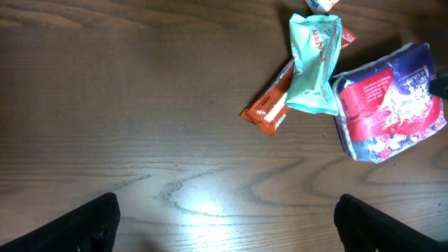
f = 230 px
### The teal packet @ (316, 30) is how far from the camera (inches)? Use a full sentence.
In camera coordinates, the teal packet has a depth of 10.2 inches.

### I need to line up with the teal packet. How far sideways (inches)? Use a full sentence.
The side offset from the fingertips to the teal packet works out to 4.1 inches to the right.

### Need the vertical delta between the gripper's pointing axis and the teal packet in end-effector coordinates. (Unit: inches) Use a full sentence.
From the hand camera's perspective, the teal packet is offset from the gripper centerline by 2.3 inches up.

